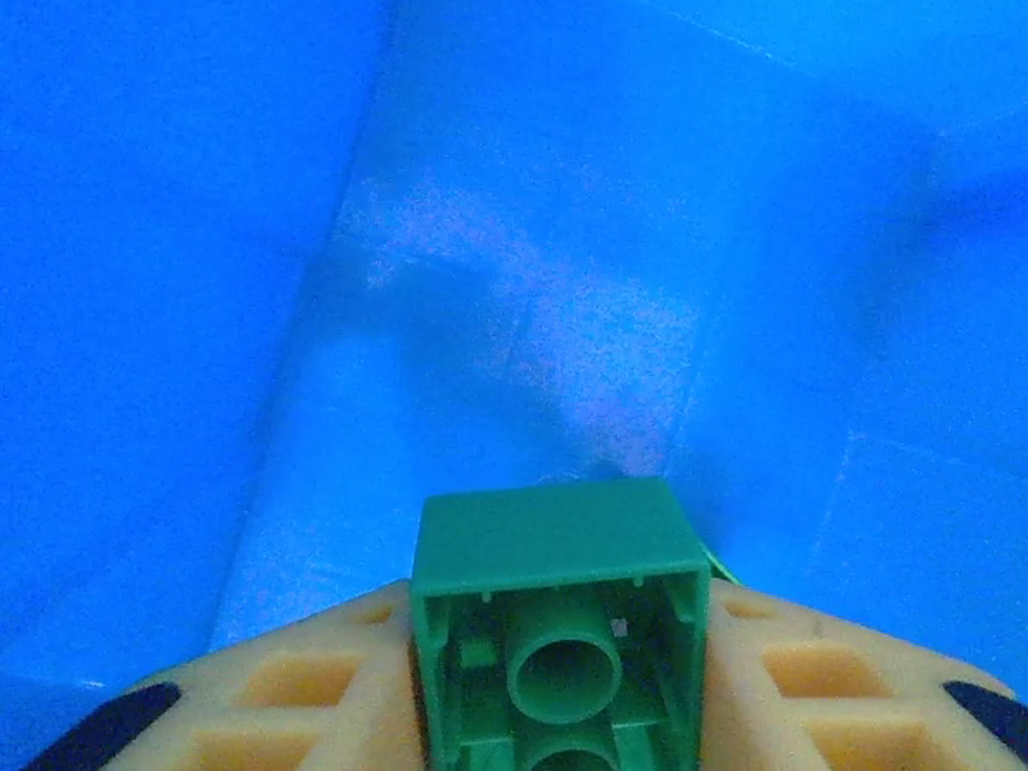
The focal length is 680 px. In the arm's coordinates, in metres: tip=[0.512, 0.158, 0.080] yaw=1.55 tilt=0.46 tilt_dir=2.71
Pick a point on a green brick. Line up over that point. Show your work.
Green brick: pixel (561, 606)
Going straight down, the gripper lands at: (561, 612)
Offset right in the picture ≈ -0.003 m
Offset up in the picture ≈ 0.008 m
Picture right, in the arm's axes = (cos(yaw), sin(yaw)) = (cos(1.55), sin(1.55)) = (0.021, 1.000)
Picture up, in the arm's axes = (-sin(yaw), cos(yaw)) = (-1.000, 0.021)
Move = offset right * picture right + offset up * picture up = -0.003 * (0.021, 1.000) + 0.008 * (-1.000, 0.021) = (-0.008, -0.003) m
New position = tip + move = (0.512, 0.158) + (-0.008, -0.003) = (0.504, 0.155) m
Distance to move = sqrt((-0.008)^2 + (-0.003)^2) = 0.009 m
Already lined up (within 0.02 m)? 0.009 < 0.02, so yes
